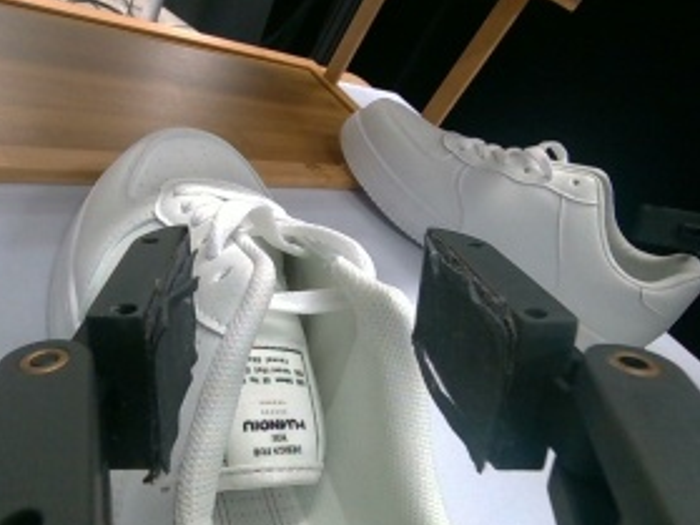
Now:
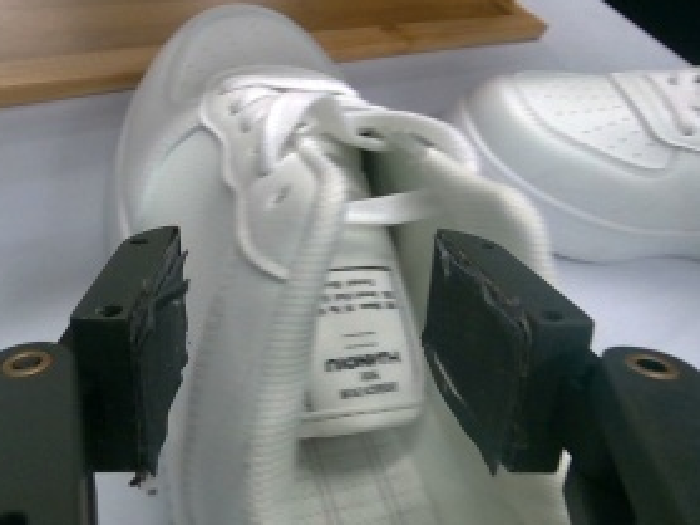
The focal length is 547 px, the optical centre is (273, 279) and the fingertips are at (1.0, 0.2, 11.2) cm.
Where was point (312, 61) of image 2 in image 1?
[248, 181]
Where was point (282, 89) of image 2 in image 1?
[225, 198]
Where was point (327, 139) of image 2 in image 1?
[260, 241]
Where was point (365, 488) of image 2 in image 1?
out of view
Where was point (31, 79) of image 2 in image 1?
out of view
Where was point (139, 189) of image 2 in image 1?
[92, 264]
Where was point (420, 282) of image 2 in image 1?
[325, 366]
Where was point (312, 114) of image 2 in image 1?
[250, 219]
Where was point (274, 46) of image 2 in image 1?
[218, 165]
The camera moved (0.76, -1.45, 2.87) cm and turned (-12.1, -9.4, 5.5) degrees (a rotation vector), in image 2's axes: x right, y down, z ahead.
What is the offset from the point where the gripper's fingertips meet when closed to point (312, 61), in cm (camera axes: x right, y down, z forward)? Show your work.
In image 1: (248, 181)
Lens distortion: small
With the camera's turn undone = (248, 181) rotated by (12.1, 9.4, -5.5) degrees = (324, 53)
Parallax in x = 324 - 312 = 12 px
Pixels from centre = 324 - 273 = 51 px
Depth = (focal length * move right - pixels from centre * move ahead) / parallax = (547 * 0.76 - 51 * 2.87) / 12 = (415.72 - 146.37) / 12 = 269.35 / 12 = 22.4 cm
Right of the camera = (x - centre x) * depth / focal length = (312 - 273) * 22.4 / 547 = 1.6 cm
Down from the camera = (y - centre y) * depth / focal length = (61 - 279) * 22.4 / 547 = -8.9 cm
From the fingertips = (right, down, depth) - fingertips = (1.6, -8.9, 22.4) - (1.0, 0.2, 11.2) = (0.6, -9.1, 11.2) cm
Between the fingers? no
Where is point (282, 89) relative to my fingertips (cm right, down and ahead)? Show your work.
In image 1: (225, 198)
Lens distortion: small
With the camera's turn undone = (225, 198) rotated by (12.1, 9.4, -5.5) degrees = (301, 75)
Parallax in x = 301 - 282 = 19 px
Pixels from centre = 301 - 273 = 28 px
Depth = (focal length * move right - pixels from centre * move ahead) / parallax = (547 * 0.76 - 28 * 2.87) / 19 = (415.72 - 80.36) / 19 = 335.36 / 19 = 17.7 cm
Right of the camera = (x - centre x) * depth / focal length = (282 - 273) * 17.7 / 547 = 0.3 cm
Down from the camera = (y - centre y) * depth / focal length = (89 - 279) * 17.7 / 547 = -6.1 cm
From the fingertips = (right, down, depth) - fingertips = (0.3, -6.1, 17.7) - (1.0, 0.2, 11.2) = (-0.7, -6.3, 6.5) cm
Between the fingers? no
